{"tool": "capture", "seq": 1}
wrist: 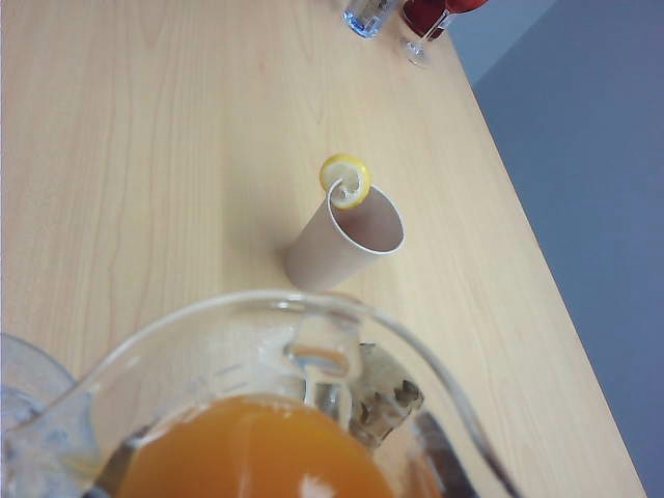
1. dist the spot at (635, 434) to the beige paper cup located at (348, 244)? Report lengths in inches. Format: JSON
{"answer_in": 61.7}
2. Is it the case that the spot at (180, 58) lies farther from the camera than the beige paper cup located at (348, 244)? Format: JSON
{"answer": true}
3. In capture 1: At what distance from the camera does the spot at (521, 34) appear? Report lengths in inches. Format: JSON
{"answer_in": 90.6}
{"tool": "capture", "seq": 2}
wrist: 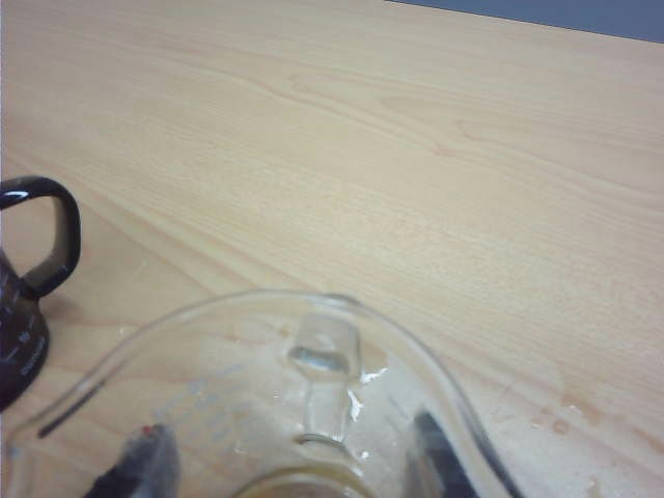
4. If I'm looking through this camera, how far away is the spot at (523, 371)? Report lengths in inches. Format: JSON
{"answer_in": 5.6}
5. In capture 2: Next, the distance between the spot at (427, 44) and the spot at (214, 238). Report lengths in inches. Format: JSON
{"answer_in": 10.0}
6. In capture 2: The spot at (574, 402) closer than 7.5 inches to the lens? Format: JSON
{"answer": true}
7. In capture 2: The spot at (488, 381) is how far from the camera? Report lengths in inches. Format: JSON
{"answer_in": 5.5}
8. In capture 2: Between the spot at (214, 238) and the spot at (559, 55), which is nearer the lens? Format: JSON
{"answer": "spot at (214, 238)"}
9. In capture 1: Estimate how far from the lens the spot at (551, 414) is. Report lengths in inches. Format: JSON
{"answer_in": 20.7}
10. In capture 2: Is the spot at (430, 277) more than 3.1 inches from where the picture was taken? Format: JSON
{"answer": true}
